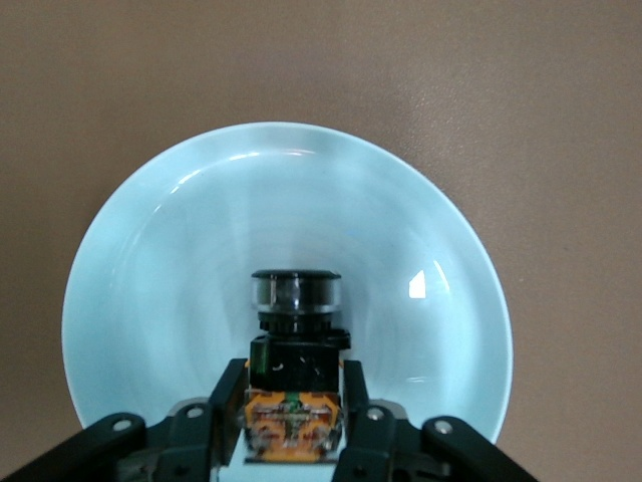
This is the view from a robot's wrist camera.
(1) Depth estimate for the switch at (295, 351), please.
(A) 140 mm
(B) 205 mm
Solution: (A) 140 mm
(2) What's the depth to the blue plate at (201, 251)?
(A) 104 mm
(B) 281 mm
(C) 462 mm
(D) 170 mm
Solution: (D) 170 mm
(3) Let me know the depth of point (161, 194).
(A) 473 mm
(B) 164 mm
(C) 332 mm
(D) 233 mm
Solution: (B) 164 mm
